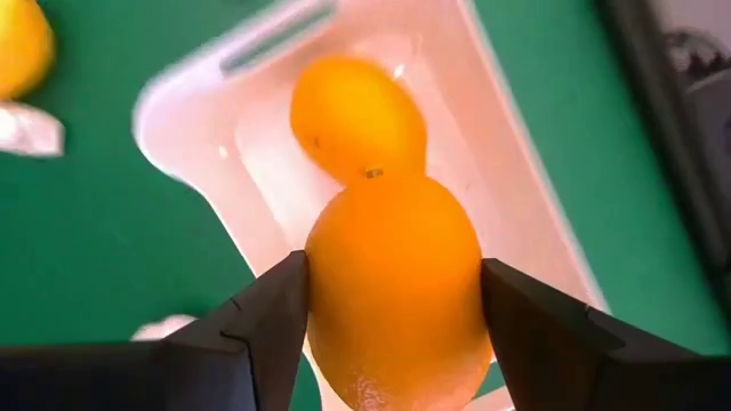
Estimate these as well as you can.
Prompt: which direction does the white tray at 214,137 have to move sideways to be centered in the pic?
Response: right

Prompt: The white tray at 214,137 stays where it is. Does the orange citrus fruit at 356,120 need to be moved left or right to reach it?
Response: left

